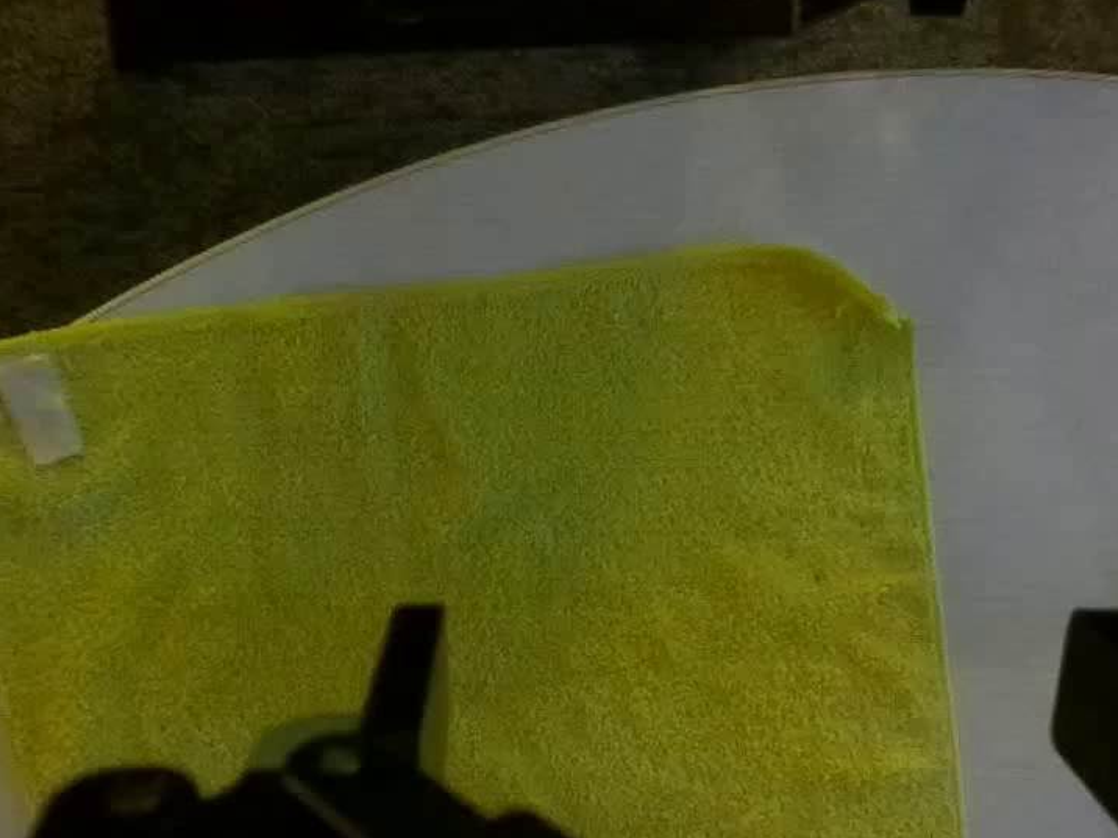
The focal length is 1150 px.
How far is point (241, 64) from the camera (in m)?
1.035
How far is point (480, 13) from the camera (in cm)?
101.6
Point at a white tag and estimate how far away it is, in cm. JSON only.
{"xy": [25, 376], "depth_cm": 39.3}
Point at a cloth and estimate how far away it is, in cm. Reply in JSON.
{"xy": [587, 451], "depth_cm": 42.8}
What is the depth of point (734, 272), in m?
0.428
